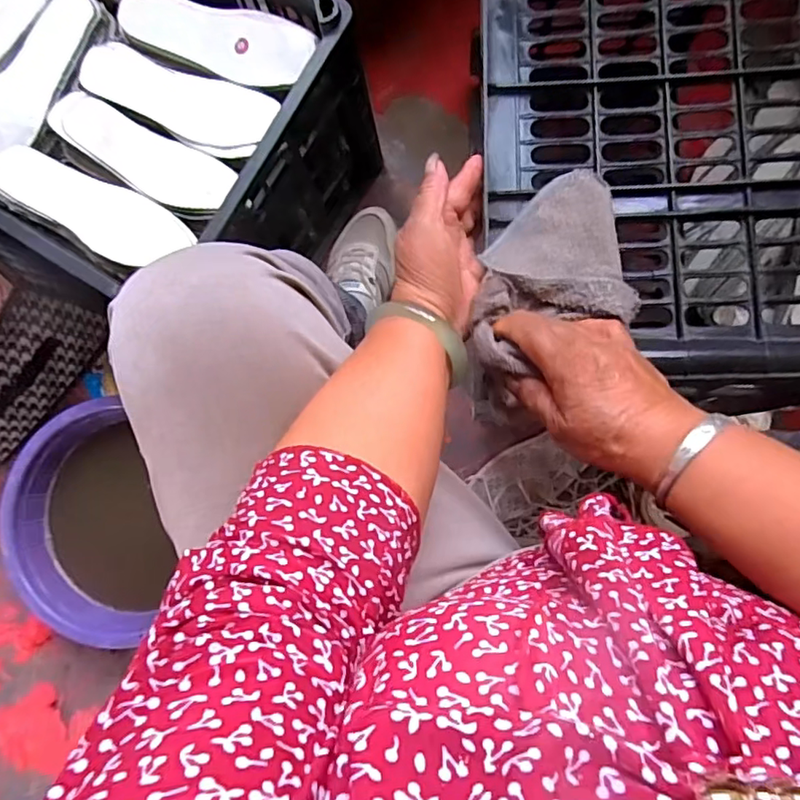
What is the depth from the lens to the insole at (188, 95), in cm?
56.9
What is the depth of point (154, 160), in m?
0.555
